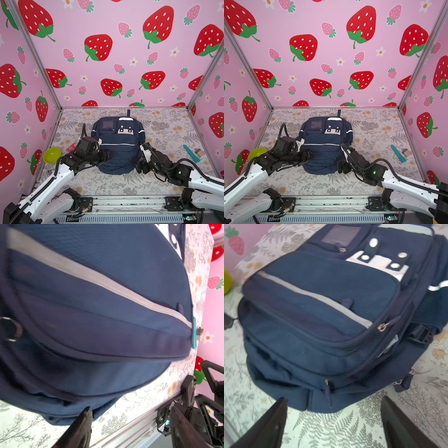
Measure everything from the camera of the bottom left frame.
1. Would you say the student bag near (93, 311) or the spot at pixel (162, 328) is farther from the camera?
the spot at pixel (162, 328)
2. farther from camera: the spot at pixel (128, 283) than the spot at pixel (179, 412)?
yes
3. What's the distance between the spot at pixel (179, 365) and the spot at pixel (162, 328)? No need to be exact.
approximately 43 centimeters
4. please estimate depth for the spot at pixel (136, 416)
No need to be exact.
approximately 35 centimeters
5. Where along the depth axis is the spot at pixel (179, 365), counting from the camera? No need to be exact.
approximately 49 centimeters
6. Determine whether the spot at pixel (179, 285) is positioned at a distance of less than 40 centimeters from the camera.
yes
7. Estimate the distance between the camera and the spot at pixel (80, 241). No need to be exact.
approximately 10 centimeters
